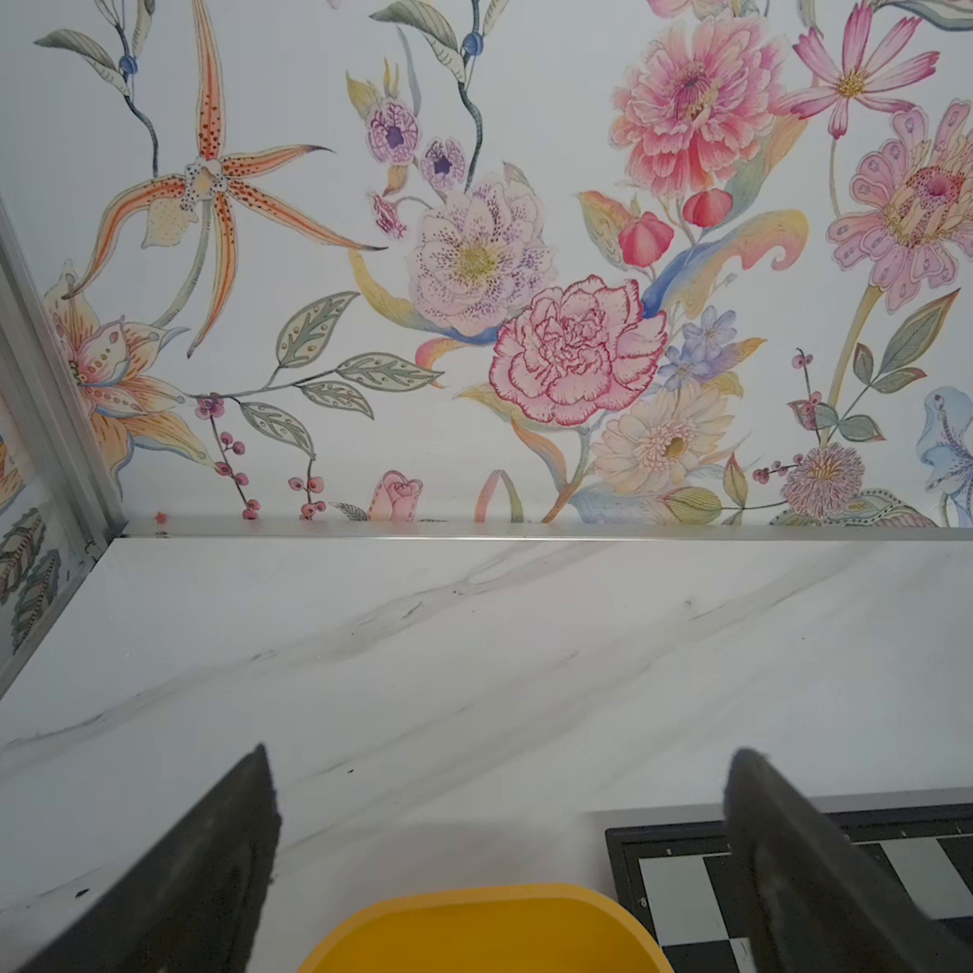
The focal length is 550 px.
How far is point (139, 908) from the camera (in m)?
0.06
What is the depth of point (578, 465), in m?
0.55
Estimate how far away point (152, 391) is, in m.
0.47
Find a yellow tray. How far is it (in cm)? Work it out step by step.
Location: (512, 927)
Endpoints: (337, 928), (643, 928)
Apparent size = 643 - 337 = 306 px
True size ≈ 12.9 cm
Depth = focal length × true size / apparent size = 550 × 12.9 / 306 = 23.2 cm
